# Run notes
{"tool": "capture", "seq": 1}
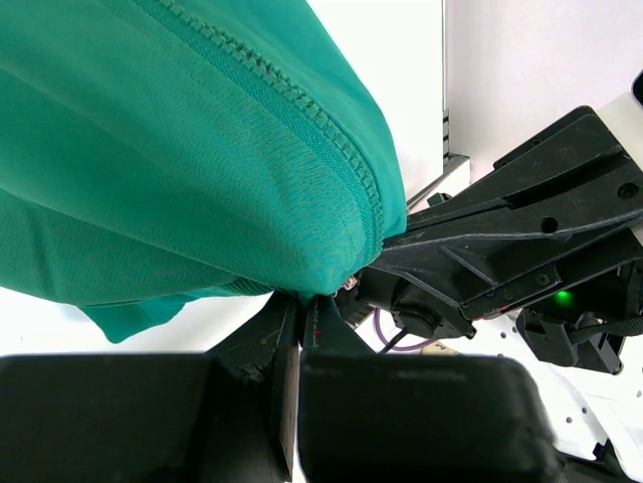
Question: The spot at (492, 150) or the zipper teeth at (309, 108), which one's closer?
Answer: the zipper teeth at (309, 108)

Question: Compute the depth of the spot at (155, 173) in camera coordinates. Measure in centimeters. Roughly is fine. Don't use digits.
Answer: eleven centimetres

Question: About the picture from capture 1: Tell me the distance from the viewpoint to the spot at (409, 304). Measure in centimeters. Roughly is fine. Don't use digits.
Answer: forty-four centimetres

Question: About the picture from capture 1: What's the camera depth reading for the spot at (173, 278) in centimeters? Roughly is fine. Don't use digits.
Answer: fourteen centimetres

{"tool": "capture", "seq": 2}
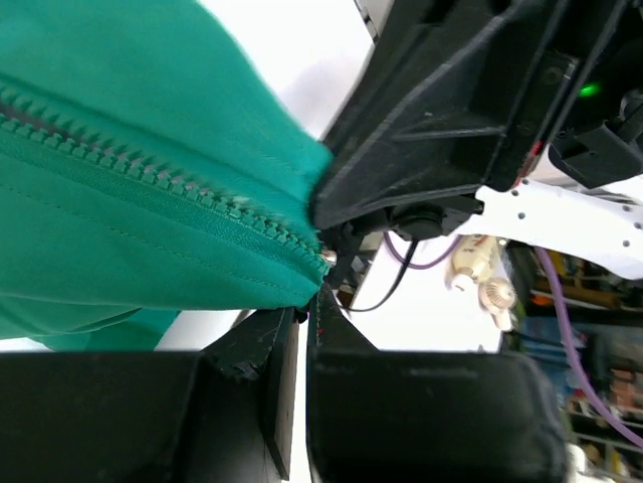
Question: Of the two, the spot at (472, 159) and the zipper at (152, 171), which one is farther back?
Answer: the spot at (472, 159)

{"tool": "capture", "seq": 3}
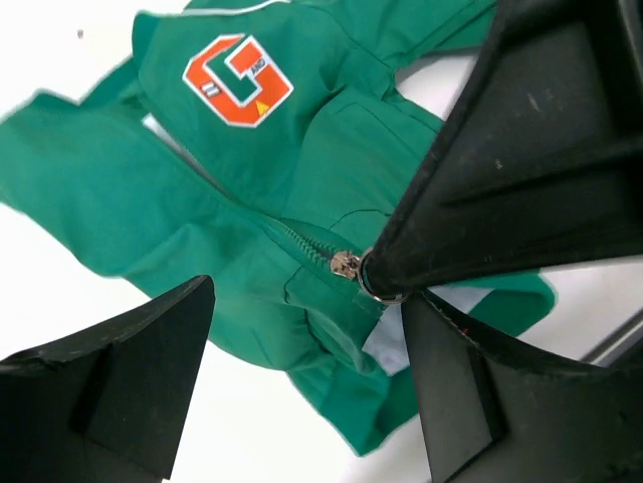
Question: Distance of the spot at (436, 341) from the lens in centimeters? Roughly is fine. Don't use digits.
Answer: eleven centimetres

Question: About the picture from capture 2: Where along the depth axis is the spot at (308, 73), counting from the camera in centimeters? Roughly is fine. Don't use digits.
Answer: forty-four centimetres

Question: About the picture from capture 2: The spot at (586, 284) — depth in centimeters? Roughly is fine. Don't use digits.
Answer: four hundred twenty-seven centimetres

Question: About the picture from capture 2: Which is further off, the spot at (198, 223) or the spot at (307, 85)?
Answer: the spot at (307, 85)

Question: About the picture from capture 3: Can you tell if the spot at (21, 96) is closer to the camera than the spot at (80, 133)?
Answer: no

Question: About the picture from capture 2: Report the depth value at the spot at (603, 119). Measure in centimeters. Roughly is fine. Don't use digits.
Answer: twenty-one centimetres

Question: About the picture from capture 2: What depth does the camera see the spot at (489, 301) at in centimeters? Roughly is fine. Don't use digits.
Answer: seventy-nine centimetres

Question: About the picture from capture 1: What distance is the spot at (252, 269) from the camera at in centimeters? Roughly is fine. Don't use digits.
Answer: eleven centimetres

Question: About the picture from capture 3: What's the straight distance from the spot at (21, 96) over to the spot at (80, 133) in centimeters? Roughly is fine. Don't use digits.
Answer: fourteen centimetres

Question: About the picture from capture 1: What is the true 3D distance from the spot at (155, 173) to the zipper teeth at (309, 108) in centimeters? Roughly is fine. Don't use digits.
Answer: four centimetres

